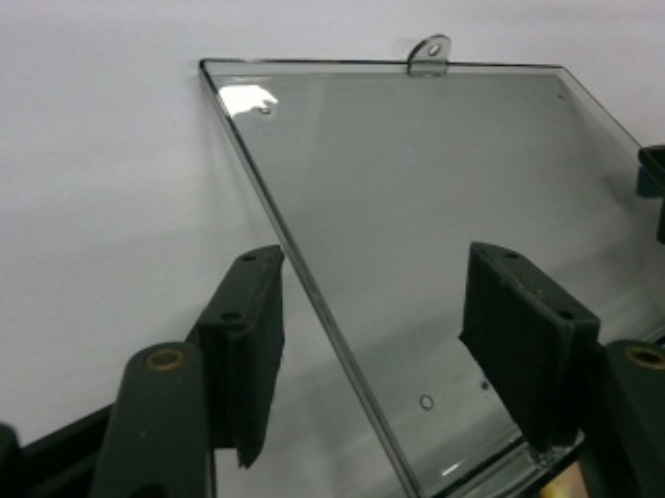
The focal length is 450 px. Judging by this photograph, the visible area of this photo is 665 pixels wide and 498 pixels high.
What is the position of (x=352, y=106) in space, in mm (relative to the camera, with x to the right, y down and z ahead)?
(7, -50, 157)

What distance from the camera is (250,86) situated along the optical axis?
141mm

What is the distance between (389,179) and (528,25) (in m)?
0.141

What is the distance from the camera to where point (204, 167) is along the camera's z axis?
127 mm

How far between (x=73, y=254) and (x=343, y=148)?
86 millimetres

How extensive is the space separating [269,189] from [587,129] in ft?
0.577

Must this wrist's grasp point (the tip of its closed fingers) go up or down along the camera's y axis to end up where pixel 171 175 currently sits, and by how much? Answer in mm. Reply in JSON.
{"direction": "up", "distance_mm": 27}

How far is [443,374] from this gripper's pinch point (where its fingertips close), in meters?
0.046

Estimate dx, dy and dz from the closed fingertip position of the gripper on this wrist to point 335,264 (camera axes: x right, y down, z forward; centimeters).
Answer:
(-1.0, -0.3, 2.3)

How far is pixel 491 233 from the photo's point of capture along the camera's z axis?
169mm

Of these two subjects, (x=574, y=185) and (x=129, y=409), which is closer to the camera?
(x=129, y=409)

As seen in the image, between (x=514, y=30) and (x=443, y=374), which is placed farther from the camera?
(x=514, y=30)

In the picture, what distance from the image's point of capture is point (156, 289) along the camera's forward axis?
0.366ft

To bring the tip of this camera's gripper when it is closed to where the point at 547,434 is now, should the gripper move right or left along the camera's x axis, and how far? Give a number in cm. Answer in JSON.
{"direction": "right", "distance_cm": 2.4}

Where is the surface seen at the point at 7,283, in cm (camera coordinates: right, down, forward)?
(-7.1, 0.7, 9.8)

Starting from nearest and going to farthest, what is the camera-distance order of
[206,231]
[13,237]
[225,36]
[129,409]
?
[129,409], [13,237], [206,231], [225,36]

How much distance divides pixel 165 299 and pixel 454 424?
3.60 inches

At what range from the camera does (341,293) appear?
0.134 meters

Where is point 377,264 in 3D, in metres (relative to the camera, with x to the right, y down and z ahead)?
(0.014, 0.005, 0.142)

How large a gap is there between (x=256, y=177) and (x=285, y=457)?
76mm

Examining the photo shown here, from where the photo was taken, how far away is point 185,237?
0.119m

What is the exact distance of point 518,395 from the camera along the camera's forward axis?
7.9 centimetres

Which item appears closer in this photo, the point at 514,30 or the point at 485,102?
the point at 485,102

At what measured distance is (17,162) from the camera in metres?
0.106

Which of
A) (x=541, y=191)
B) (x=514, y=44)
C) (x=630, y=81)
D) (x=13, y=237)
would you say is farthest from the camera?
(x=630, y=81)

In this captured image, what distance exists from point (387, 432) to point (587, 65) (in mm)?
228

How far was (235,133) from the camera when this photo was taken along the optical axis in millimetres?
131
